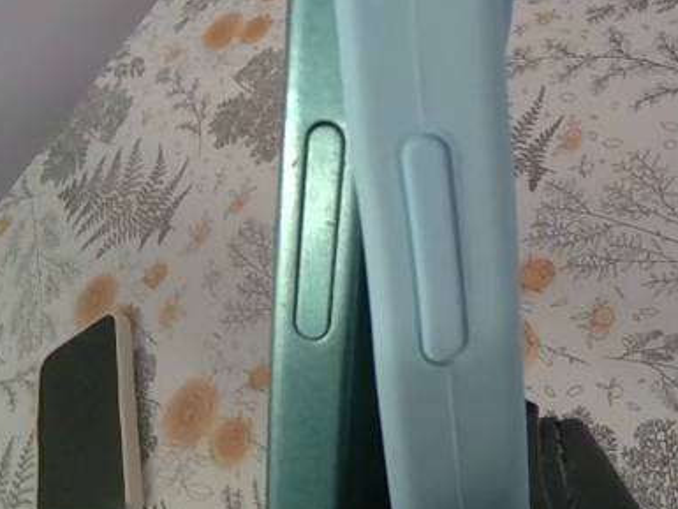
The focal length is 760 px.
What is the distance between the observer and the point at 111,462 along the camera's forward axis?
48.7 cm

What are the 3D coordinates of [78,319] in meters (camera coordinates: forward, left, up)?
(0.589, 0.181, -0.045)

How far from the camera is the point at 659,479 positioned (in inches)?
12.05

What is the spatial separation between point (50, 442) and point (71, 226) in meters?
0.187

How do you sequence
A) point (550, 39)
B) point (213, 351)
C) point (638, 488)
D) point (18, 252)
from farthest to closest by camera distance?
point (18, 252), point (213, 351), point (550, 39), point (638, 488)

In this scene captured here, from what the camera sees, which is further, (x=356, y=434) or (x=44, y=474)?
(x=44, y=474)

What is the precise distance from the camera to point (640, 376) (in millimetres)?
328

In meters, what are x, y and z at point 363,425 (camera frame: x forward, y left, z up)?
(0.067, -0.002, -0.015)

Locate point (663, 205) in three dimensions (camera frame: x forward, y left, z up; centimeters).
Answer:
(35.3, -16.0, 2.4)

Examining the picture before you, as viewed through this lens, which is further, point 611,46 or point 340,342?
point 611,46

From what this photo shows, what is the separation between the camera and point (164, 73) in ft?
2.204

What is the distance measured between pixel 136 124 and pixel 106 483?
301 millimetres

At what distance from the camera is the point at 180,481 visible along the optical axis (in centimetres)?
46.5

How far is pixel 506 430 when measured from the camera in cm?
6.0

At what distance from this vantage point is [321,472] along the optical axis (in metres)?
0.068

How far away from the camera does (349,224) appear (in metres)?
0.063

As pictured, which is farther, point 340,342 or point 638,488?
point 638,488

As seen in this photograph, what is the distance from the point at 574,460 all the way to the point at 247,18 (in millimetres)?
608

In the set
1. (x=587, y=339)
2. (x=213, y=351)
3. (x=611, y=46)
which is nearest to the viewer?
(x=587, y=339)

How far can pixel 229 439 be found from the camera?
0.457 m

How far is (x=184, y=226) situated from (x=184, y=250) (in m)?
0.021

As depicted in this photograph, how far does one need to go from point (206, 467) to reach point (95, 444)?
3.31 inches
